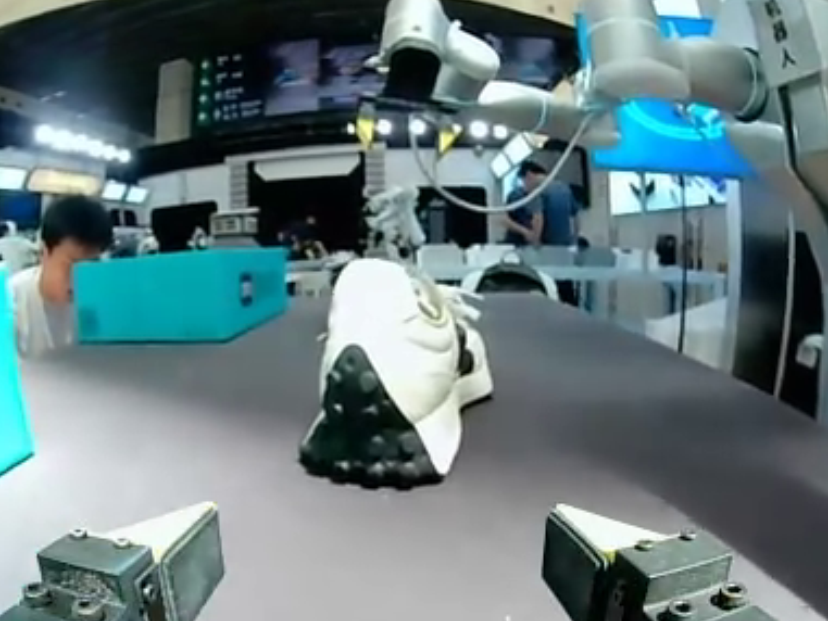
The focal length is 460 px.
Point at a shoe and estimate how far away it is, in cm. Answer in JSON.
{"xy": [392, 381], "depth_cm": 24.4}
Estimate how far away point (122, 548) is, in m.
0.069
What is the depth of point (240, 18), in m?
4.838
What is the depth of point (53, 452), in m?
0.268
